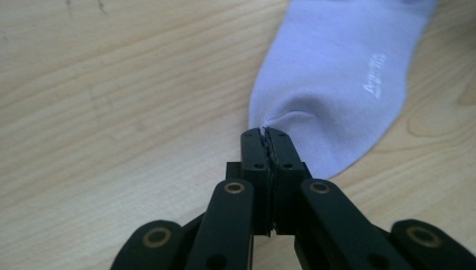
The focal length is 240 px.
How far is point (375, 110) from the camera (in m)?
0.137
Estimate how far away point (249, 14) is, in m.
0.174
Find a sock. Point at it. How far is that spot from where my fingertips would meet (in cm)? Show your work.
Where the fingertips would meet: pixel (258, 151), depth ≈ 11.4 cm
Sock: pixel (337, 72), depth ≈ 14.6 cm
Forward = object depth − fingertip depth = 14.6 − 11.4 = 3.2 cm
Right of the fingertips ≈ 5.0 cm
Down from the fingertips ≈ -4.5 cm
Total distance = √(forward² + right² + down²) = √(3.2² + 5.0² + (-4.5)²) = 7.4 cm
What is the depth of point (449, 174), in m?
0.137
